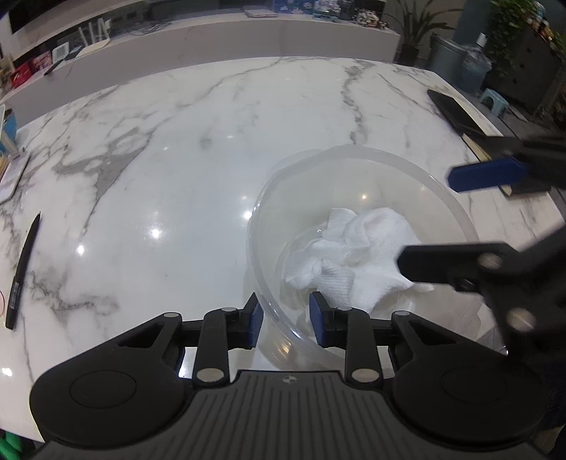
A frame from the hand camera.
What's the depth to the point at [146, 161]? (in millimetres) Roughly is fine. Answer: 217 millimetres
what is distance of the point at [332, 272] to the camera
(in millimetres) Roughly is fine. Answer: 157 millimetres
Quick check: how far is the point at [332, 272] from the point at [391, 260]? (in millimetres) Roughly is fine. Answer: 37 millimetres
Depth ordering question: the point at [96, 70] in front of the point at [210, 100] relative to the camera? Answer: Nope
